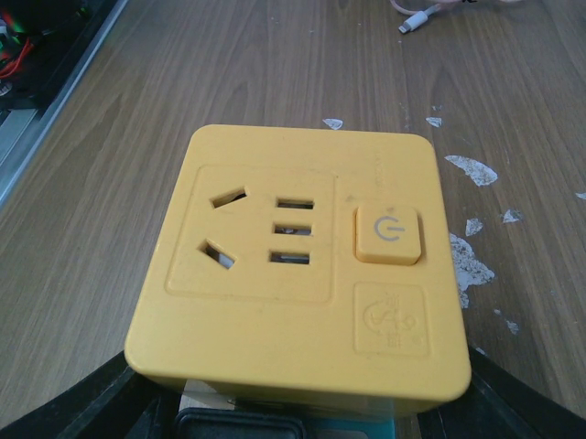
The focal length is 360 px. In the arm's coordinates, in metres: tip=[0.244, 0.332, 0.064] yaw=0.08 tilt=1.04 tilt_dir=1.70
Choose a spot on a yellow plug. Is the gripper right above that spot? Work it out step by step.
Yellow plug: pixel (299, 287)
Where the gripper would land: (296, 343)
Error right in the image ≈ 0.004 m
Error up in the image ≈ 0.001 m
Image right, in the arm's axes = (cos(yaw), sin(yaw)) = (cos(0.08), sin(0.08)) = (0.997, 0.080)
Image up, in the arm's axes = (-sin(yaw), cos(yaw)) = (-0.080, 0.997)
Move = error right * image right + error up * image up = 0.004 * (0.997, 0.080) + 0.001 * (-0.080, 0.997) = (0.004, 0.001) m
New position = tip + move = (0.244, 0.332) + (0.004, 0.001) = (0.248, 0.333) m
Distance to move = sqrt(0.004^2 + 0.001^2) = 0.004 m
Lined up (within 0.02 m)? 0.004 < 0.02, so yes
